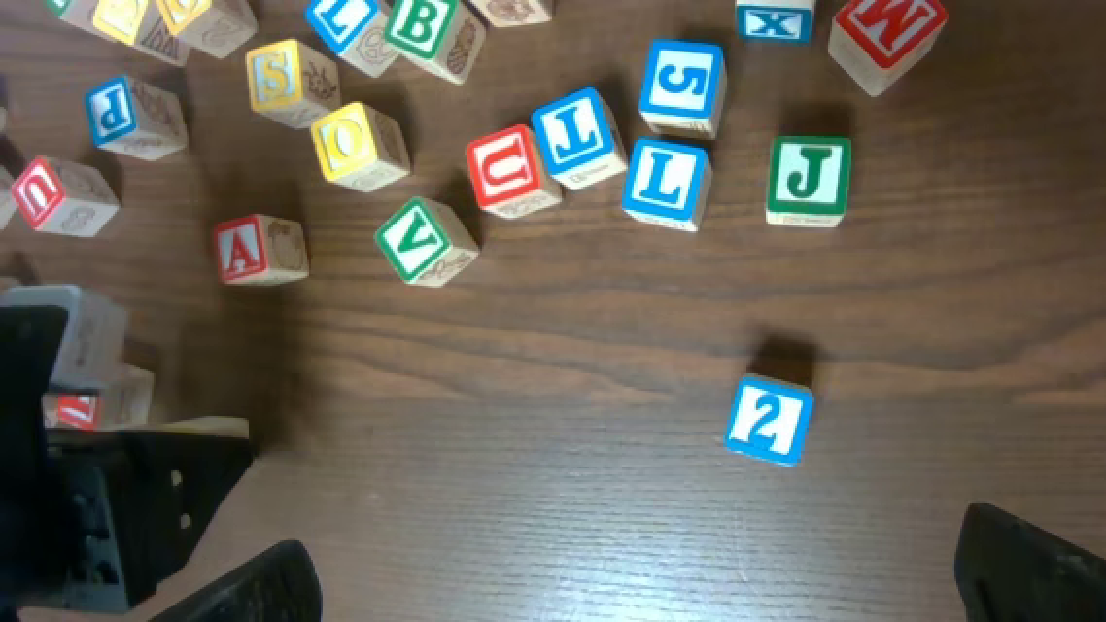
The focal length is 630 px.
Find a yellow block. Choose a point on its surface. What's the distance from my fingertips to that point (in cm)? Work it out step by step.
Where the fingertips would meet: pixel (614, 578), depth ≈ 9.5 cm
Yellow block: pixel (343, 137), depth ≈ 29.3 cm
Ahead = object depth − fingertip depth = 29.3 − 9.5 = 19.8 cm
Right of the fingertips ≈ -12.7 cm
Down from the fingertips ≈ -13.3 cm
Total distance = √(ahead² + right² + down²) = √(19.8² + (-12.7)² + (-13.3)²) = 27.0 cm
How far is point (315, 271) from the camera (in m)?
0.333
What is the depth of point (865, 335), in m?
0.268
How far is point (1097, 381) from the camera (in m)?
0.247
